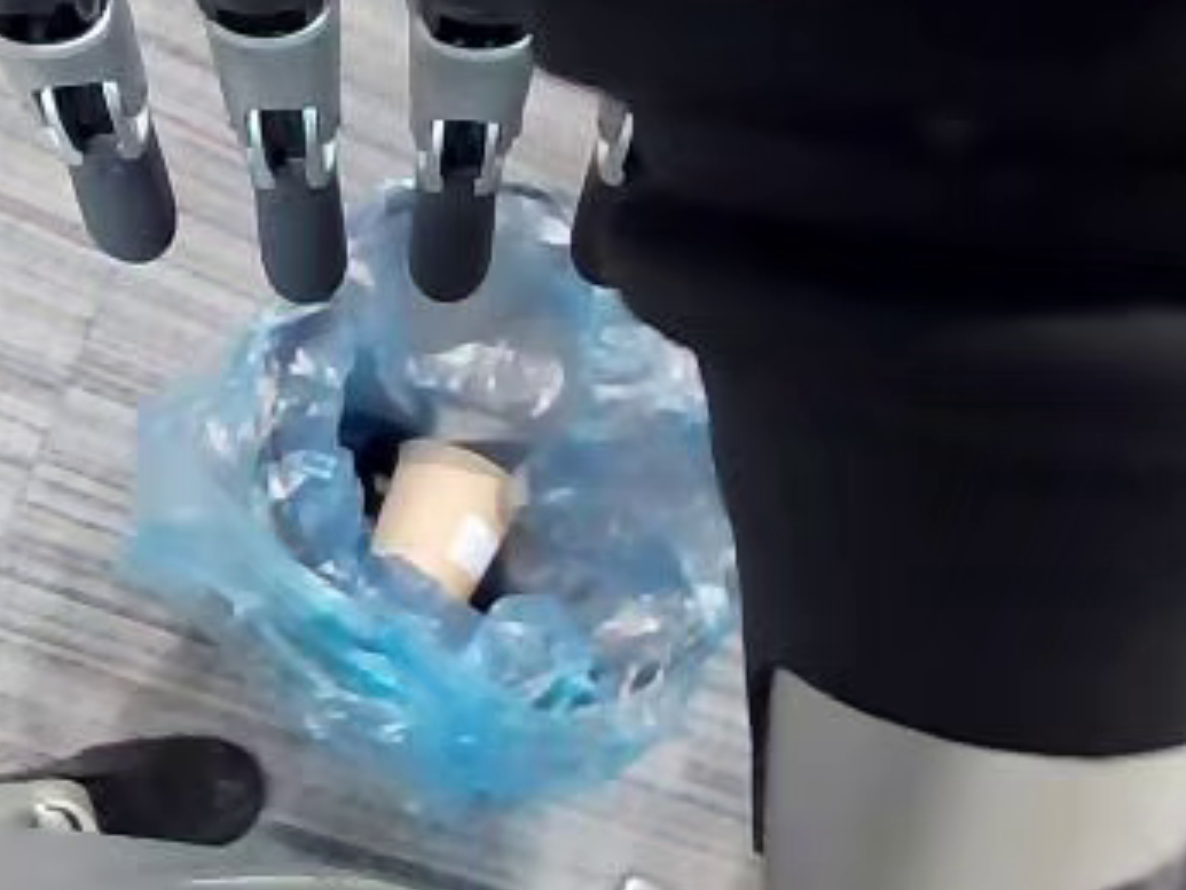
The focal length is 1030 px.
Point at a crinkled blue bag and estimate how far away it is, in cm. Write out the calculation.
Location: (531, 695)
Endpoints: (274, 314), (655, 739)
Size in the image = sqrt((655 - 274)^2 + (739 - 314)^2) = 571 px
Physical size ≈ 21.0 cm
Depth = focal length * physical size / size in the image = 1030 * 21.0 / 571 = 37.9 cm
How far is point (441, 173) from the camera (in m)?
0.151
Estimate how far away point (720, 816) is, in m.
0.665
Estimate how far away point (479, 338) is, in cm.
45.9
